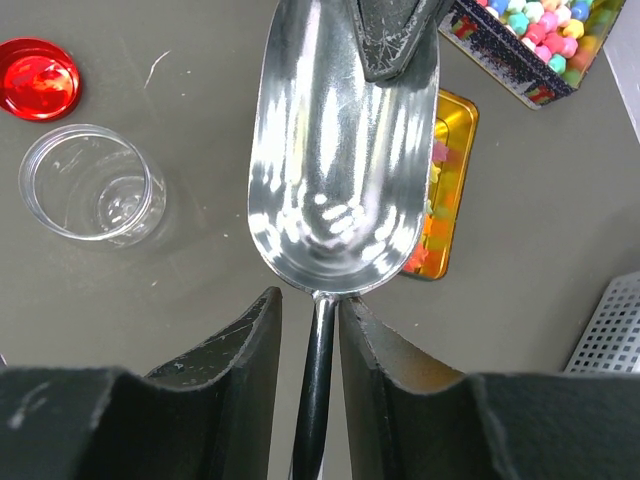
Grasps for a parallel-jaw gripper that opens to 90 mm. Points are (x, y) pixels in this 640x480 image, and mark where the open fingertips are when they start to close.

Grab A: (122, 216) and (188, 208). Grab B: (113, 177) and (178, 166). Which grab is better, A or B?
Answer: B

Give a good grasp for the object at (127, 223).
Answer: [[112, 250], [145, 146]]

